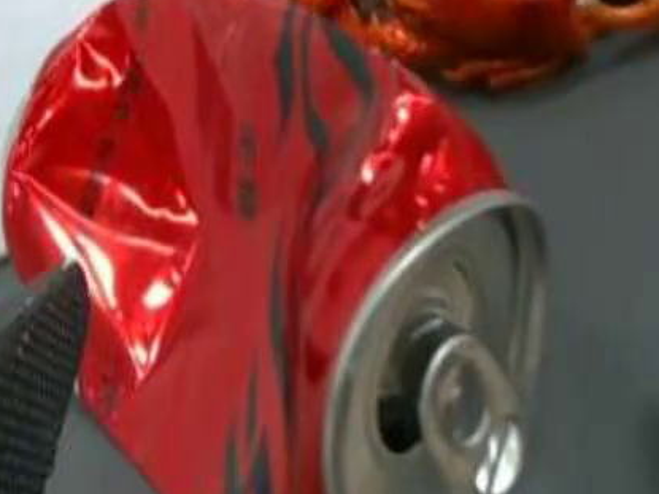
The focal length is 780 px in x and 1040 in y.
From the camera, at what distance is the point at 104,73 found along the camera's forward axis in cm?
16.9

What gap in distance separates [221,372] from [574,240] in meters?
0.080

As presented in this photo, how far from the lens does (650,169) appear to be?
17.1cm

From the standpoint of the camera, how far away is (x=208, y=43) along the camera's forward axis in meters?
0.152

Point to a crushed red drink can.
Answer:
(275,293)

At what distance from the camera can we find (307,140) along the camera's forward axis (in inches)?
5.05

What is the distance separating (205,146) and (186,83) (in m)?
0.013

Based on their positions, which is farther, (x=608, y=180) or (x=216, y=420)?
(x=608, y=180)

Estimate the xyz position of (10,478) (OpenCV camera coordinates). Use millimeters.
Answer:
(-39, 21, 96)

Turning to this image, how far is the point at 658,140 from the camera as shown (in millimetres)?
176

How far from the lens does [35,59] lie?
217 millimetres

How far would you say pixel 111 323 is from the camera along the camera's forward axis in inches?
6.29

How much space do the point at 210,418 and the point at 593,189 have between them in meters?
0.094

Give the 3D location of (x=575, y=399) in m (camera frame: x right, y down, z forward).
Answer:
(0.045, 0.021, 0.143)

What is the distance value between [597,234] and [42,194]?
0.122m

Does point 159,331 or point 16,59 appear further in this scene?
point 16,59

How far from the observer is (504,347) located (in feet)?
0.413
